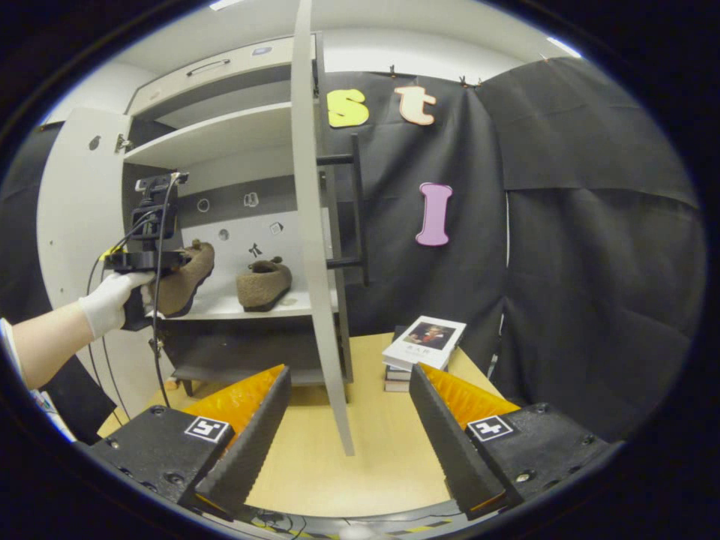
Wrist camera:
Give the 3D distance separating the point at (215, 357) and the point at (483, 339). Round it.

About 46in apart.

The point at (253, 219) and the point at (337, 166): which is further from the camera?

Probably the point at (337, 166).

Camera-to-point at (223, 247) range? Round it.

The depth is 26in.

